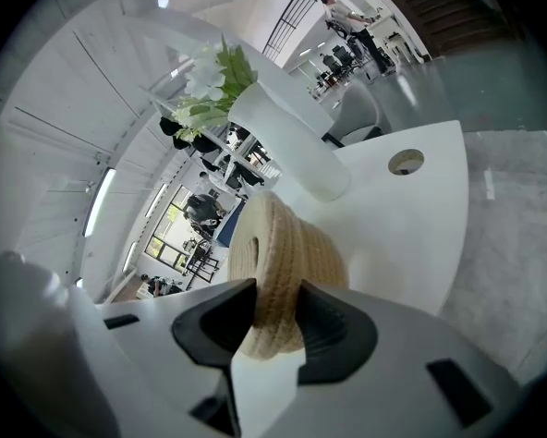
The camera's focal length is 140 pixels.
[request] Estimate the distance between the camera and the spot at (361, 246).
[reply] 0.5 feet
[request] What distance is the white vase at (290, 141) from the camera at?
[reply] 0.6 feet
[request] Check which of the spot at (166, 156) and the spot at (152, 250) is farther from the camera.
[reply] the spot at (152, 250)
